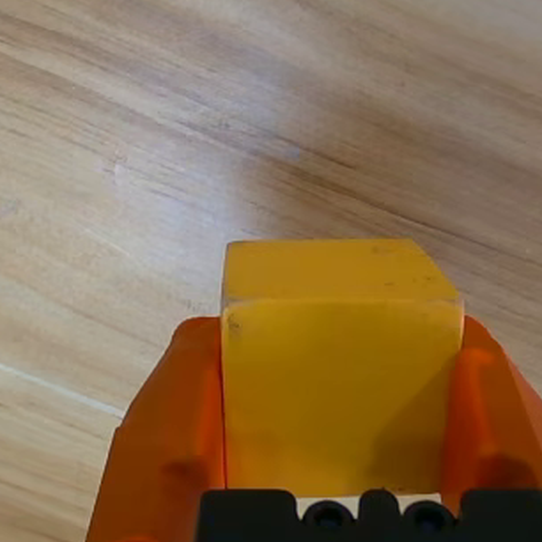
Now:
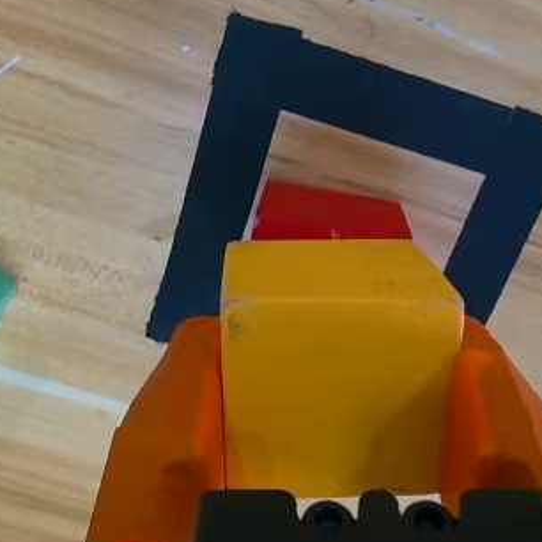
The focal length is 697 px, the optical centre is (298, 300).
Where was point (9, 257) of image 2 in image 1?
out of view
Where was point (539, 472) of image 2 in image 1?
on the gripper
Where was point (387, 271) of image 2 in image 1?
moved
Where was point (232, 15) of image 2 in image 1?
out of view
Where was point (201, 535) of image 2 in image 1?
on the gripper
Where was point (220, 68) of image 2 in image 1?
out of view
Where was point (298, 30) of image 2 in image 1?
out of view
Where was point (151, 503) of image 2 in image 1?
on the gripper
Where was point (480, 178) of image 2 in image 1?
out of view
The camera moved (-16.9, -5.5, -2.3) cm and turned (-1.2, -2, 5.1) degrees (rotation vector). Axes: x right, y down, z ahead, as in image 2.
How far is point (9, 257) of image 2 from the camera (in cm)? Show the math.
In image 1: out of view, so can't triangulate
Depth by eye ≈ 21.6 cm
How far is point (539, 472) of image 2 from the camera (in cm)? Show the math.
In image 1: it moves with the camera, so can't triangulate
Depth by eye ≈ 9.7 cm
